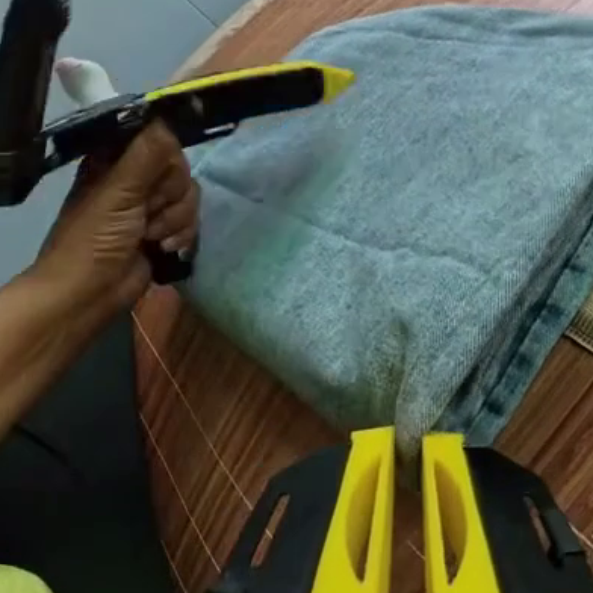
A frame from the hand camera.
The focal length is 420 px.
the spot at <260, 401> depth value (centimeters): 34.3
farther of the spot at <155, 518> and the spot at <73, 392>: spot at <73, 392>
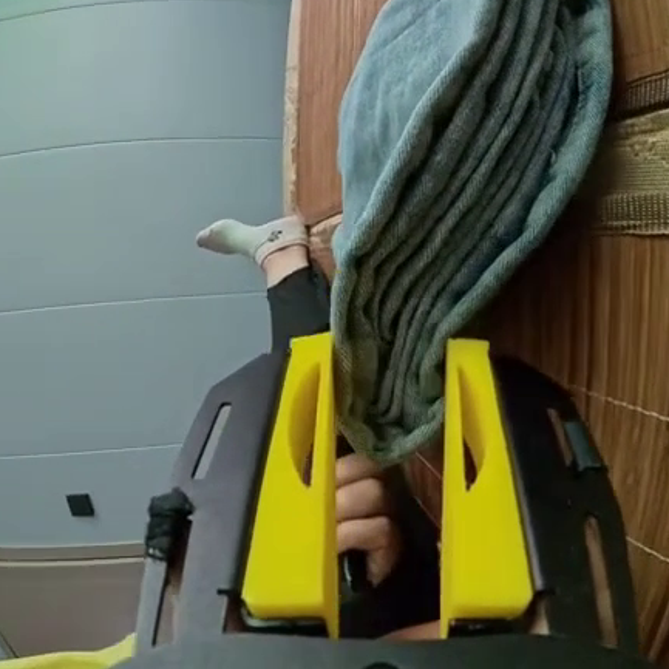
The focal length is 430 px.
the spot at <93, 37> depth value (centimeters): 123.0
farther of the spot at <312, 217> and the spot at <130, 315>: spot at <130, 315>
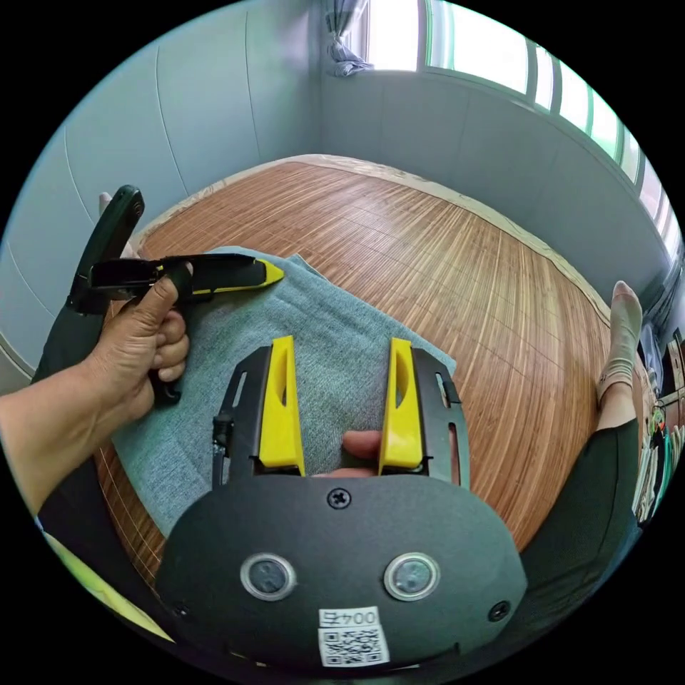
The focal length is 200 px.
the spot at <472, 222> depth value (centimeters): 39.9
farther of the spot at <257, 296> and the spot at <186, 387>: spot at <257, 296>
